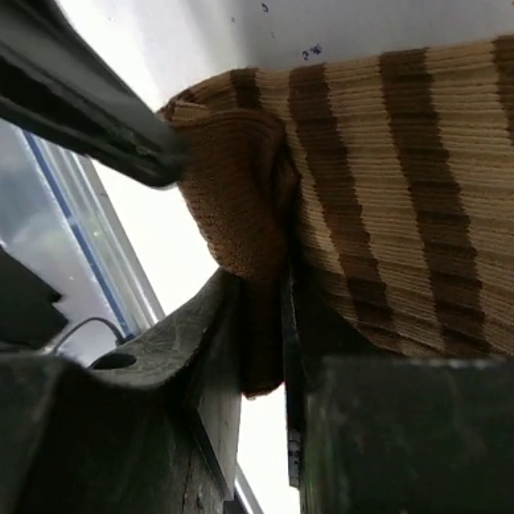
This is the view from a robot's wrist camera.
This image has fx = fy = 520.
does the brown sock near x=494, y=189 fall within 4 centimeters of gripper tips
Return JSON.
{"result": false}

